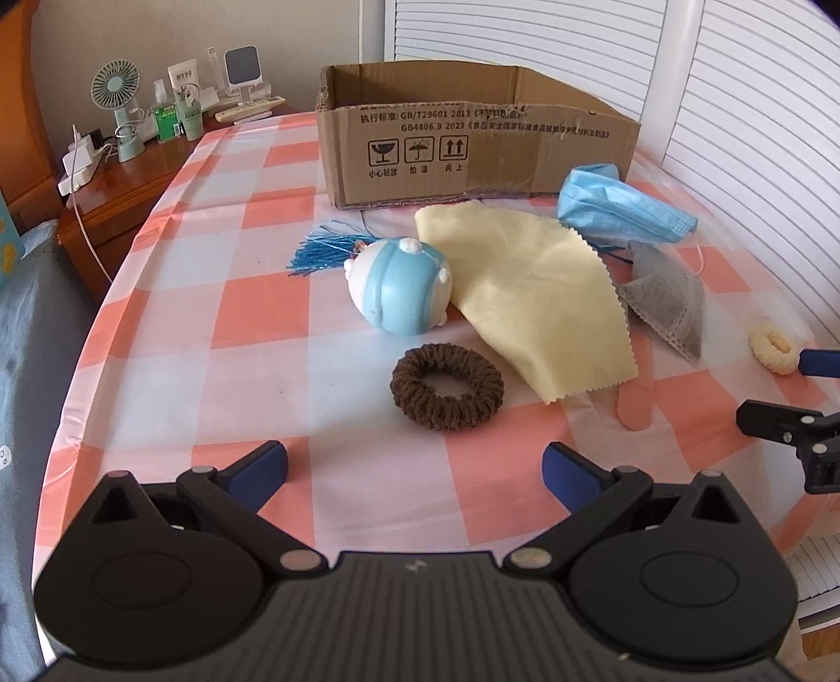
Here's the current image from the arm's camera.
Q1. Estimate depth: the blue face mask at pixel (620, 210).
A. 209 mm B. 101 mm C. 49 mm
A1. A. 209 mm

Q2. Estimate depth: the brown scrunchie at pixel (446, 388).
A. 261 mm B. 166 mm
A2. B. 166 mm

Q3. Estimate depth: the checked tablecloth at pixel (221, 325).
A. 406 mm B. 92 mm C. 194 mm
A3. C. 194 mm

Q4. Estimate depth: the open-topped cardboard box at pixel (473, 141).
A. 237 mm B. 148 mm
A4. A. 237 mm

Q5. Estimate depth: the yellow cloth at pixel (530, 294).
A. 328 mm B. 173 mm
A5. B. 173 mm

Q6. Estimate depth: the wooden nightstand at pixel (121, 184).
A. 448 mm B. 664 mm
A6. A. 448 mm

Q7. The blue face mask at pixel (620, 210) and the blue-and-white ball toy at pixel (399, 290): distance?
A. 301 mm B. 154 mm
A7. B. 154 mm

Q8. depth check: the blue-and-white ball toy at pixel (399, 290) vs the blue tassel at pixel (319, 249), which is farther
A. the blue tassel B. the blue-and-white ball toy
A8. A. the blue tassel

